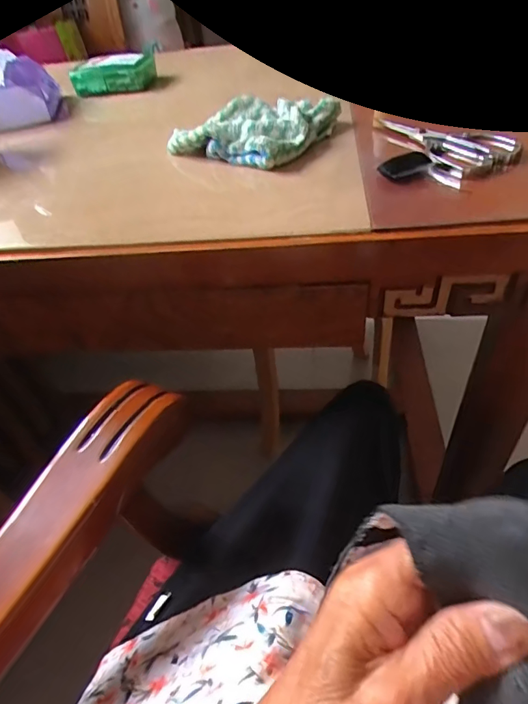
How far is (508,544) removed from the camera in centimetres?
17.2

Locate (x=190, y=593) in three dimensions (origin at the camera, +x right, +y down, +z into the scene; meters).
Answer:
(-0.064, 0.209, 0.397)

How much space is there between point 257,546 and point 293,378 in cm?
77.1

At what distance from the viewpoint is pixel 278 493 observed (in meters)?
0.466

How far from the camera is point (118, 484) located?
334mm

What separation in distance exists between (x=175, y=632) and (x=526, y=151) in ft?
1.794

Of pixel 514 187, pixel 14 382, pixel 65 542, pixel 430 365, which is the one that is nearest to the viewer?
pixel 65 542

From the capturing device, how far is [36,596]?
293mm

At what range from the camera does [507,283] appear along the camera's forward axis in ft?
1.409

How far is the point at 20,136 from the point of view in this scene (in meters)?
0.695

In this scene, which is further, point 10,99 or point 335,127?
point 10,99

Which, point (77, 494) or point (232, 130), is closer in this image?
point (77, 494)

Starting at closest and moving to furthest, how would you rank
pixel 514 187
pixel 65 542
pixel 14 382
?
pixel 65 542 → pixel 514 187 → pixel 14 382

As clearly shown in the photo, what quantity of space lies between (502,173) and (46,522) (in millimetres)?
495

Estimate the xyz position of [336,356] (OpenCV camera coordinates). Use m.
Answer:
(0.194, 0.011, 1.227)

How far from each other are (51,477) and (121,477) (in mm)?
48

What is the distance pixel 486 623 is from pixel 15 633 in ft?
0.910

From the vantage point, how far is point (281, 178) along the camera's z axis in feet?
1.635

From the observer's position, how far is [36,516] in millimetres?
308

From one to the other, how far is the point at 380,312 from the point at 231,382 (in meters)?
0.789

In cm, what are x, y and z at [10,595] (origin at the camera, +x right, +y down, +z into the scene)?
(-15.8, 15.1, 28.4)

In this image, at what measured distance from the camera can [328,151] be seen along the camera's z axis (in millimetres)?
527

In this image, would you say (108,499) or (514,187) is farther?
(514,187)
